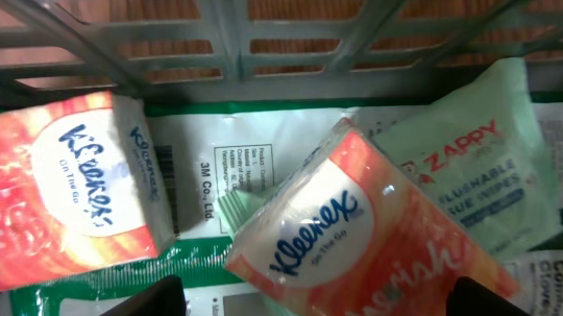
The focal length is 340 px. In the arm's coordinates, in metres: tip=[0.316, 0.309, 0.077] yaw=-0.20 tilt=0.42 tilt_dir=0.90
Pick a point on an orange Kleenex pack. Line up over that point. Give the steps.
Orange Kleenex pack: pixel (365, 249)
Spot straight below the gripper: (311, 296)
Offset right in the picture ~ 0.014 m
Offset up in the picture ~ 0.014 m
Picture right, in the arm's axes = (cos(yaw), sin(yaw)) = (cos(-0.20), sin(-0.20)) = (0.980, -0.199)
Picture up, in the arm's axes = (-sin(yaw), cos(yaw)) = (0.199, 0.980)
Move = offset right * picture right + offset up * picture up = 0.014 * (0.980, -0.199) + 0.014 * (0.199, 0.980) = (0.017, 0.011) m
Target = tip + move = (0.316, 0.309) + (0.017, 0.011) = (0.333, 0.320) m
Distance to move = sqrt(0.017**2 + 0.011**2) = 0.02025 m
Lined up to begin with (within 0.02 m)? 0.02025 >= 0.02, so no
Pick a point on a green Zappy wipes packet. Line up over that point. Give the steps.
Green Zappy wipes packet: pixel (473, 167)
Spot straight below the gripper: (311, 296)
Offset right in the picture ~ 0.067 m
Offset up in the picture ~ 0.035 m
Picture right, in the arm's axes = (cos(yaw), sin(yaw)) = (cos(-0.20), sin(-0.20)) = (0.980, -0.199)
Picture up, in the arm's axes = (-sin(yaw), cos(yaw)) = (0.199, 0.980)
Move = offset right * picture right + offset up * picture up = 0.067 * (0.980, -0.199) + 0.035 * (0.199, 0.980) = (0.073, 0.021) m
Target = tip + move = (0.316, 0.309) + (0.073, 0.021) = (0.389, 0.330) m
Distance to move = sqrt(0.073**2 + 0.021**2) = 0.076 m
Lined up to begin with (within 0.02 m)? 0.076 >= 0.02, so no
